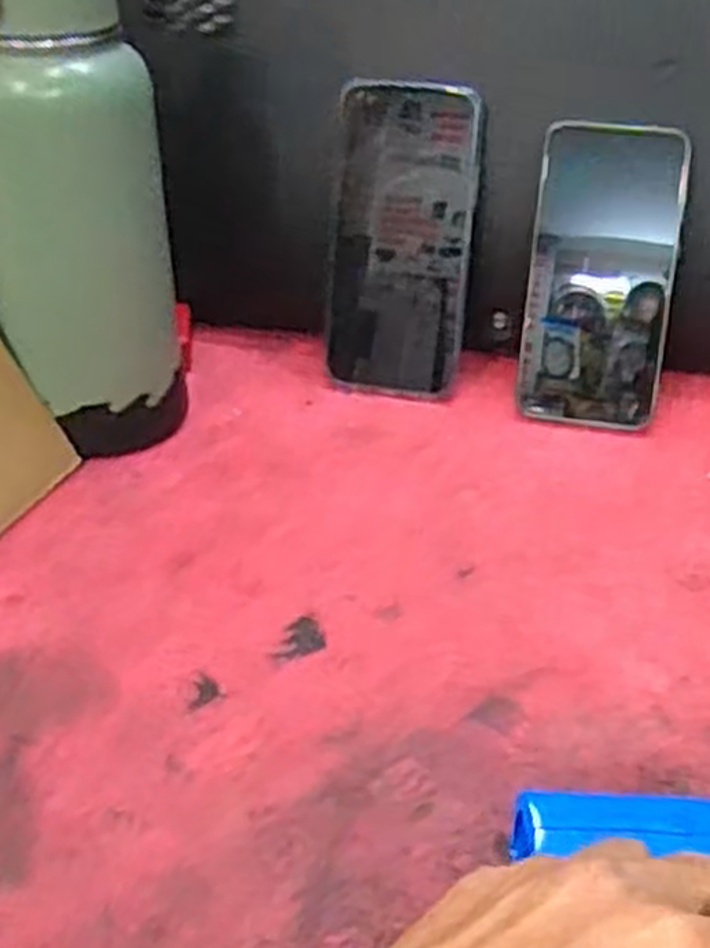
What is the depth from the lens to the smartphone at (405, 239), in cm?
60.5
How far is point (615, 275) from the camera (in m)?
0.576
